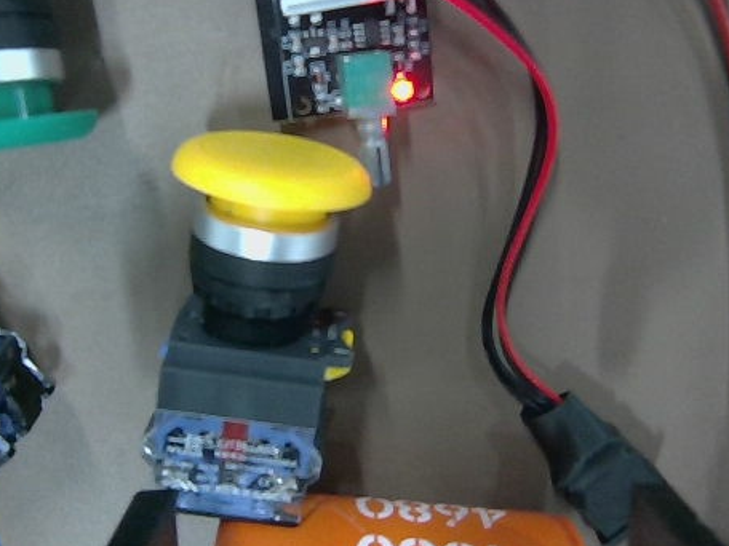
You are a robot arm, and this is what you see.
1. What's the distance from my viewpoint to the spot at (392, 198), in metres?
It's about 0.168 metres away.
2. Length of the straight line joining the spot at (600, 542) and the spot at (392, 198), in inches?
About 4.2 inches apart.
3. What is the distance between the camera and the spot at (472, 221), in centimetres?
Maybe 17.0 centimetres.
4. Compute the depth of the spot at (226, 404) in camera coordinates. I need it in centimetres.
14.9 centimetres.
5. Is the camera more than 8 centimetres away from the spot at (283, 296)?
Yes
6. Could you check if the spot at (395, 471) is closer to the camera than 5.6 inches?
No
